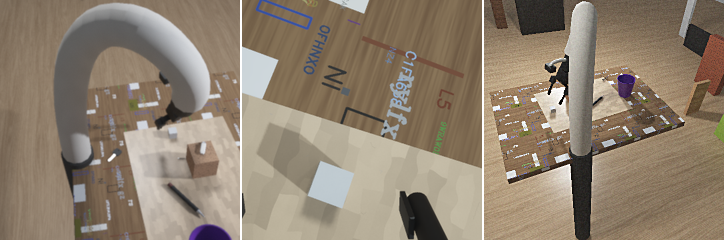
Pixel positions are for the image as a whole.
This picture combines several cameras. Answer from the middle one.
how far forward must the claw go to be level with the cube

Along the gripper's pointing direction, the cube lies ahead of the fingertips by 1.9 inches.

